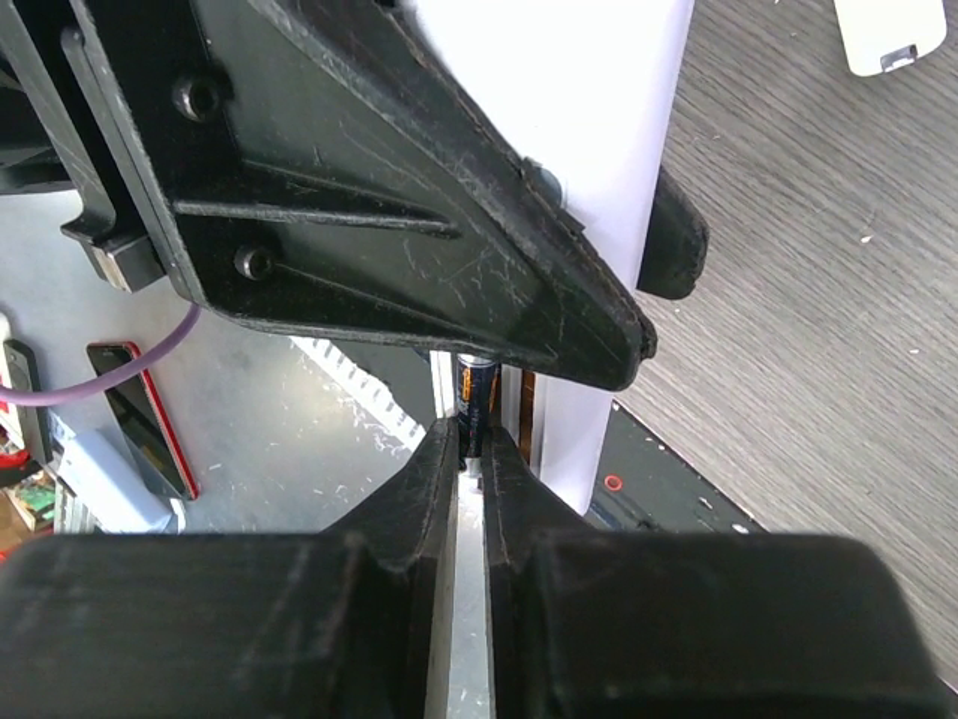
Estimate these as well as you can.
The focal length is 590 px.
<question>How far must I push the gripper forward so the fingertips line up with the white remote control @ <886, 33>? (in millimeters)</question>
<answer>about 124 millimeters</answer>
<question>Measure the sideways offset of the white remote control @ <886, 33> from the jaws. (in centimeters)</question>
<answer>right 13.7 centimeters</answer>
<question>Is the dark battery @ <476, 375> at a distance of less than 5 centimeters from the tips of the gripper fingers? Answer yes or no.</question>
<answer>yes</answer>
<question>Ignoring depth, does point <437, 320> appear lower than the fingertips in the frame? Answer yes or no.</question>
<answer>no</answer>
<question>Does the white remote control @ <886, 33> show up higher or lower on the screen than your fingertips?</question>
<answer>higher</answer>
